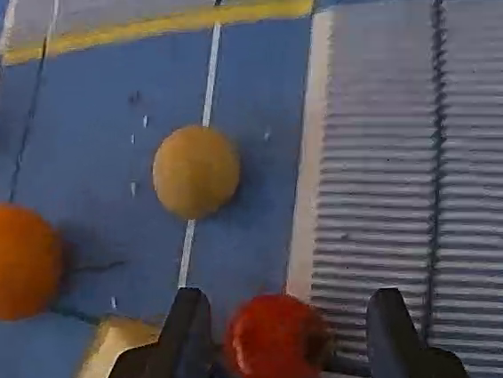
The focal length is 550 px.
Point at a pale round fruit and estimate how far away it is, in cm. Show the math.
Position in the image: (197, 170)
Endpoints: (196, 125), (196, 220)
Apparent size = 220 - 125 = 95 px
Actual size ≈ 2.7 cm
Distance = focal length · actual size / apparent size = 550 · 2.7 / 95 = 15.6 cm
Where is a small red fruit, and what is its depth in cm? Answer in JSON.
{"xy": [276, 343], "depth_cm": 12.2}
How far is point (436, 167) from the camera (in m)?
0.138
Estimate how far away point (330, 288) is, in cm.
14.2
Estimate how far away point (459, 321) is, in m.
0.124
